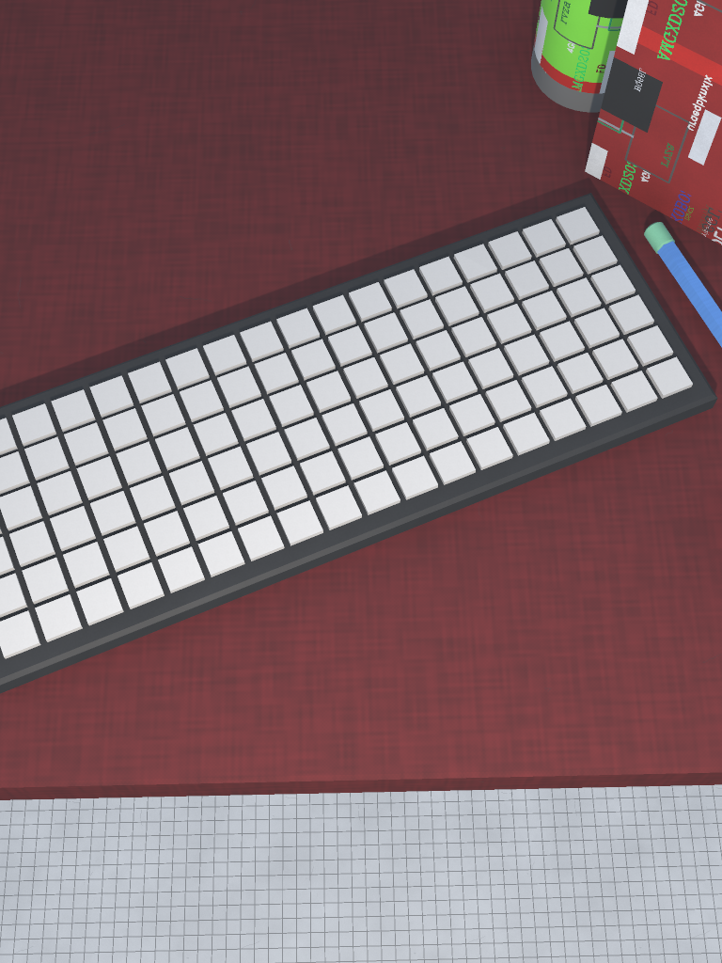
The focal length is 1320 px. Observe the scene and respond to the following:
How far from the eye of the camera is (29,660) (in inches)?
22.52

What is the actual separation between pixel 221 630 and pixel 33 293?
20.5 cm

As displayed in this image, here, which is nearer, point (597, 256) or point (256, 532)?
point (256, 532)

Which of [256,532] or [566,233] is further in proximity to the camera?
[566,233]

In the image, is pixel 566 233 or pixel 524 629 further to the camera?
pixel 566 233

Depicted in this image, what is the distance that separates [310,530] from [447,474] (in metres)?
0.068

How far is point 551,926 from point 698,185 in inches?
29.66

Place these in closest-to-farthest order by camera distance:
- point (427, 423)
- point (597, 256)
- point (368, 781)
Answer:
point (368, 781) < point (427, 423) < point (597, 256)

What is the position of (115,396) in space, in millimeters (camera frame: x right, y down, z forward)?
(-116, -40, 623)

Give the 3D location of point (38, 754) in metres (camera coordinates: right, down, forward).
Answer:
(-0.139, 0.117, 0.569)

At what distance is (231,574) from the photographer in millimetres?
589

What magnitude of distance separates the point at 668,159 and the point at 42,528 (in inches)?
13.80

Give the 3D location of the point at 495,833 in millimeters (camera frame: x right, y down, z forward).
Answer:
(123, 322, 1211)

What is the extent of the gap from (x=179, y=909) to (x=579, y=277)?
764mm

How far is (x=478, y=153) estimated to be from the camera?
27.73 inches

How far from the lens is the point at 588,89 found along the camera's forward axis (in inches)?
27.57

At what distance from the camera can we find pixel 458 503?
1.996 feet

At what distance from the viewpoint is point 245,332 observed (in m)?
0.638

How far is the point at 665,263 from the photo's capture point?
0.669m

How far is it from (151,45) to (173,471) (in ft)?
0.884

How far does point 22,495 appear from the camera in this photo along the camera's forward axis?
601 mm

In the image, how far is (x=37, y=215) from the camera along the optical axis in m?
0.686

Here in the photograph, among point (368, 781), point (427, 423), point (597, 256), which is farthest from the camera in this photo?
point (597, 256)
